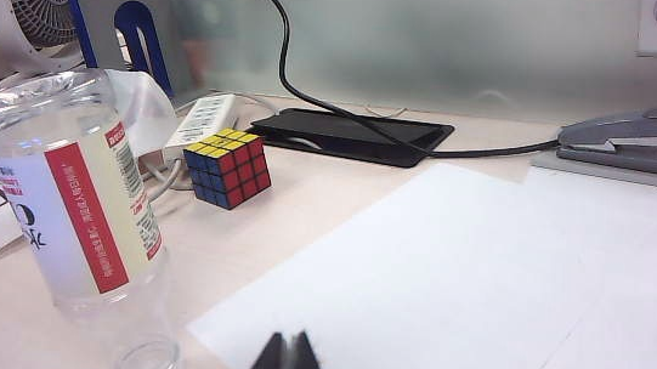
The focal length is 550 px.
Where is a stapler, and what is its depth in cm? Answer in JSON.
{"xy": [655, 140], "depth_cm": 48.1}
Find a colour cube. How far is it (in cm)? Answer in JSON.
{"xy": [226, 163], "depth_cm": 53.6}
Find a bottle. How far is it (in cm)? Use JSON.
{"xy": [50, 130], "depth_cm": 26.2}
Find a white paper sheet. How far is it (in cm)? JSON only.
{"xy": [436, 304], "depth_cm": 38.0}
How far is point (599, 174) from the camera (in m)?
0.501
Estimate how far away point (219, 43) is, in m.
0.888
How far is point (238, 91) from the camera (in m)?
0.910
